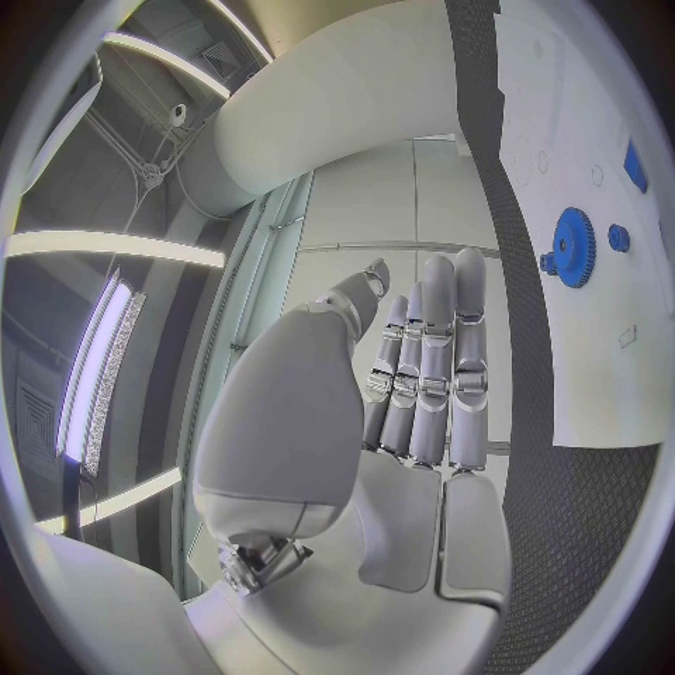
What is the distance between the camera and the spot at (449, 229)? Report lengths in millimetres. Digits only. 1015
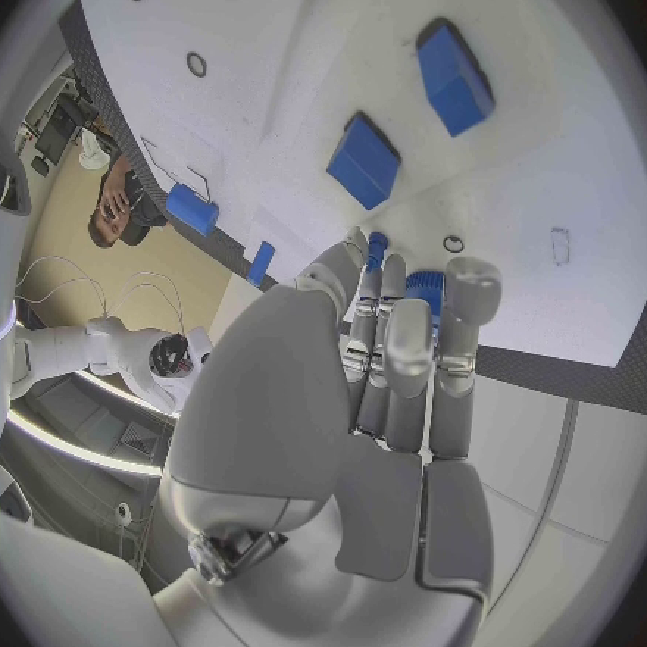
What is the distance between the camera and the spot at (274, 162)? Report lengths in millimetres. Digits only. 101
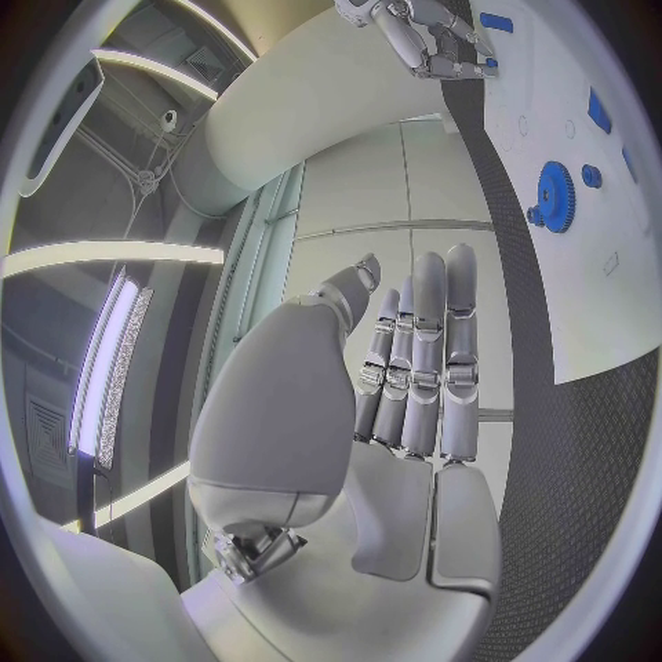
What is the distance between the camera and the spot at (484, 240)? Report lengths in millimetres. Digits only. 850
